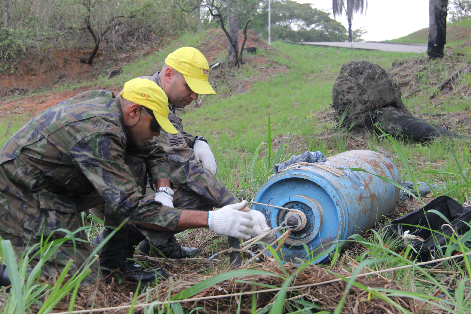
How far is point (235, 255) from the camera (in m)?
1.902
